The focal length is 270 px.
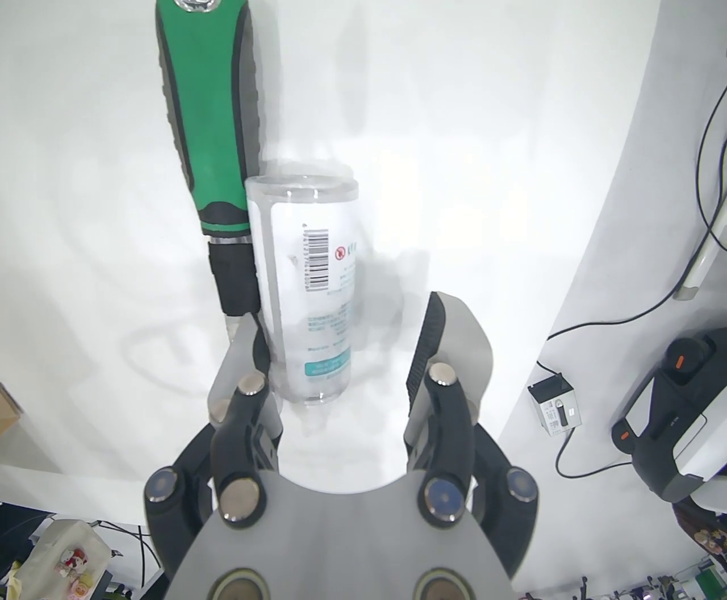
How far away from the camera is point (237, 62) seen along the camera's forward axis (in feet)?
0.240

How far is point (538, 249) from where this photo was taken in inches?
5.15

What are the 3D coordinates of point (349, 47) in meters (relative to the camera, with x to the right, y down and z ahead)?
(-0.002, -0.088, 0.090)

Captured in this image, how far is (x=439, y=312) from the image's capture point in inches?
4.08

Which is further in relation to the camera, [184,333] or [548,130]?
[184,333]

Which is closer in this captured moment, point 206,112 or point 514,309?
point 206,112

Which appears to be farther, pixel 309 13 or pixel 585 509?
pixel 585 509

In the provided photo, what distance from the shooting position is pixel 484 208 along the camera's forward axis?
0.395 ft

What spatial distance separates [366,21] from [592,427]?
154.3 cm

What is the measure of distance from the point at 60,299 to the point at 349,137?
0.175 metres

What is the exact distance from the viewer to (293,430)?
7.76 inches

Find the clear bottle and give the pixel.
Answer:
[306,284]

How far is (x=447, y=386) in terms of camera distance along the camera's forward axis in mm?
81

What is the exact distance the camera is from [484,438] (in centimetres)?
8.0

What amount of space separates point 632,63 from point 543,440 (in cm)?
139.9

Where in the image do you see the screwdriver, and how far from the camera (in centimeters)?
(207, 113), 7.8 centimeters

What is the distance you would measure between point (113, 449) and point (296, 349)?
224mm

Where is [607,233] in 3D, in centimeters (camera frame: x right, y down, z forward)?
(70.3, -18.3, 72.2)

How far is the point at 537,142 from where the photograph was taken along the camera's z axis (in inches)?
4.17
